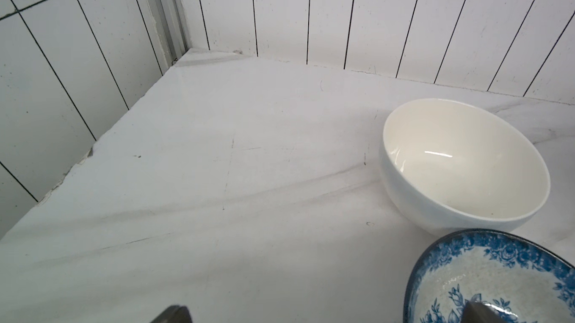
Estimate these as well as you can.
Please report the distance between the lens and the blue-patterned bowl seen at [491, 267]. 17.5 centimetres
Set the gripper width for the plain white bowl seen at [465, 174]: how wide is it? 12.1 centimetres
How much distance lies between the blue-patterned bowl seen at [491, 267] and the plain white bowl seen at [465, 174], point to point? 9.5 centimetres
